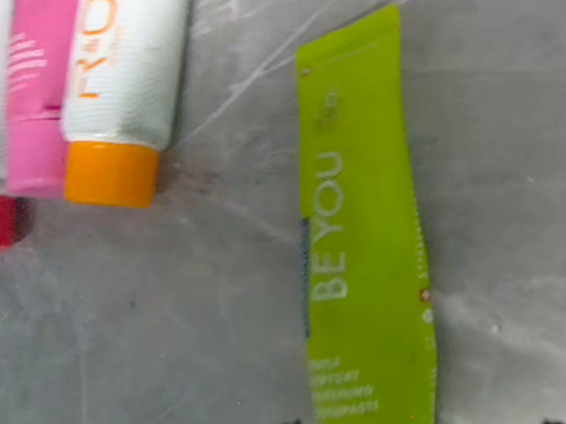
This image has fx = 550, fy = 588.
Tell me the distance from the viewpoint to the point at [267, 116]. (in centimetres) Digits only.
19.8
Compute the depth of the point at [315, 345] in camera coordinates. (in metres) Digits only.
0.160
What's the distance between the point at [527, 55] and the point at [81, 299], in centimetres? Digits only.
19.1
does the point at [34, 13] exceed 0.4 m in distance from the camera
nope
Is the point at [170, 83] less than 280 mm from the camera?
yep
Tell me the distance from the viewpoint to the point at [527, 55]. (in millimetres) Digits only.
146
